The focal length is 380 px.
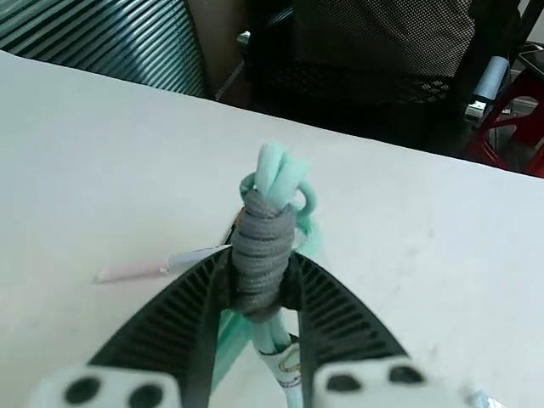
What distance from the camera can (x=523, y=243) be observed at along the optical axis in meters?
0.387

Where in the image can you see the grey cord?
[260,246]

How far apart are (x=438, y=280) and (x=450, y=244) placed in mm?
45

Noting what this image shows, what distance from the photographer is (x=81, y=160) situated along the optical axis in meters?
0.495

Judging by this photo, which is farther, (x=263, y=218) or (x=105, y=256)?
(x=105, y=256)

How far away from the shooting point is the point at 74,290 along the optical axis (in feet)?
1.269

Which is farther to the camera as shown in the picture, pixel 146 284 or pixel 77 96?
pixel 77 96

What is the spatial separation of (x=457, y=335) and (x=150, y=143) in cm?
40.8

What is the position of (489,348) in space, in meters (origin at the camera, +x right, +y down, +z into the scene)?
(0.189, 0.128, 0.329)

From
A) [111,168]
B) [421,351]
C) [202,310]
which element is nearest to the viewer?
[202,310]

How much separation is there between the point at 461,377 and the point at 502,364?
38mm

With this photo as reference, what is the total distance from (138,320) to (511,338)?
0.351m

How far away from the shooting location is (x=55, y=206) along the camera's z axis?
453mm

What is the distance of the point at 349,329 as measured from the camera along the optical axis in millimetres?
93

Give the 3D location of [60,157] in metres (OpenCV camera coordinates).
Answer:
(-0.265, -0.052, 0.498)

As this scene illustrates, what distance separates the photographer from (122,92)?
0.571 m

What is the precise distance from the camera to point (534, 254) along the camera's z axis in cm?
37.8

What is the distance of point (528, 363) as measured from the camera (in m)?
0.319
